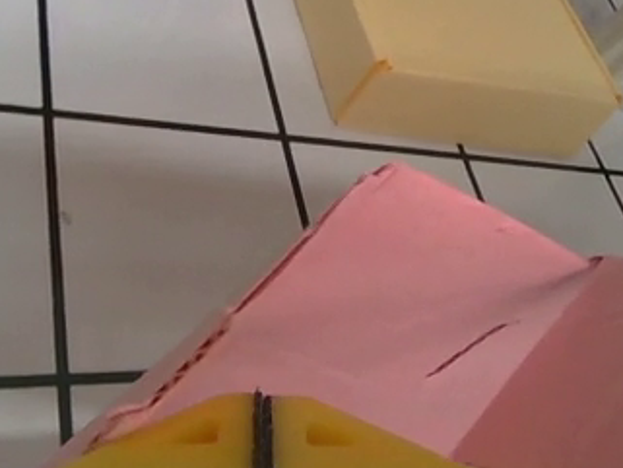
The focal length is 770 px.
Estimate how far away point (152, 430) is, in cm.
8.1
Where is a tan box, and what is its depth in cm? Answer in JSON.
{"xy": [443, 39], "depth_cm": 34.5}
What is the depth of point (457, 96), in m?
0.342
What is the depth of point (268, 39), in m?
0.359
